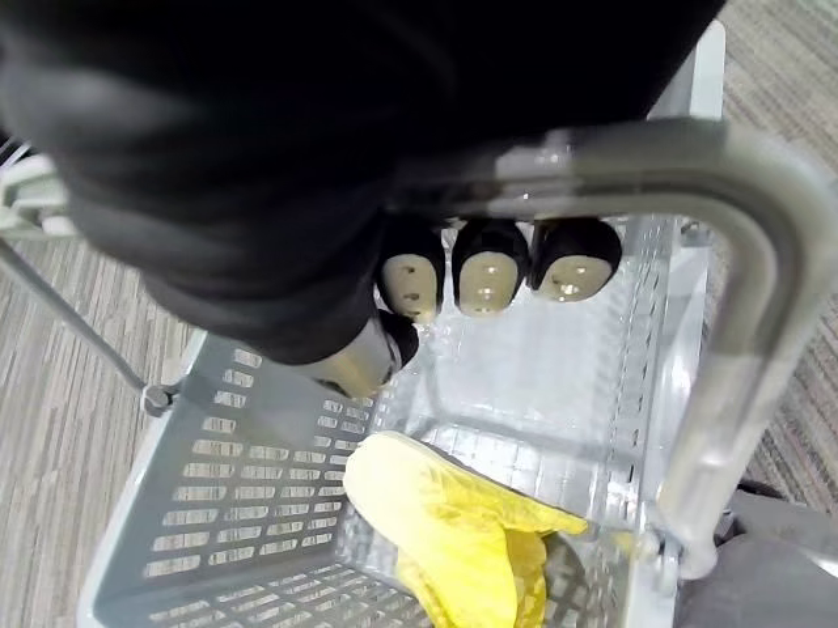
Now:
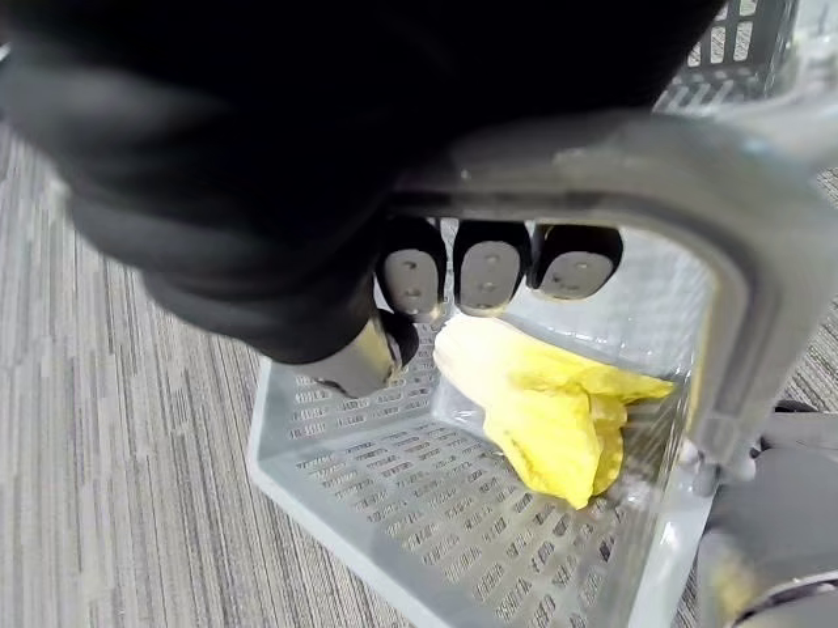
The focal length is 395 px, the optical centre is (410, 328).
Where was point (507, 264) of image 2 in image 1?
on the gripper
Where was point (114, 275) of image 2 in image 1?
hidden
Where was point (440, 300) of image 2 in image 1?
on the gripper
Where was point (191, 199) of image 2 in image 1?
on the gripper
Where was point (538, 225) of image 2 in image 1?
on the gripper
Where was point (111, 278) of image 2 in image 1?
hidden
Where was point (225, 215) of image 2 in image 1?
on the gripper
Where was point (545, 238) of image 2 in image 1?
on the gripper
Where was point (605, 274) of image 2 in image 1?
on the gripper
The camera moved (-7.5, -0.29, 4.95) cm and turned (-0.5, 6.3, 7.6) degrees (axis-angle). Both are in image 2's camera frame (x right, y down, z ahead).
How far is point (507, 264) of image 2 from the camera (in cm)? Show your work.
In image 1: it moves with the camera, so can't triangulate
Depth ≈ 8.8 cm
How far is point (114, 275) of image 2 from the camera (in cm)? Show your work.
In image 1: hidden, so can't triangulate
Depth ≈ 102.7 cm
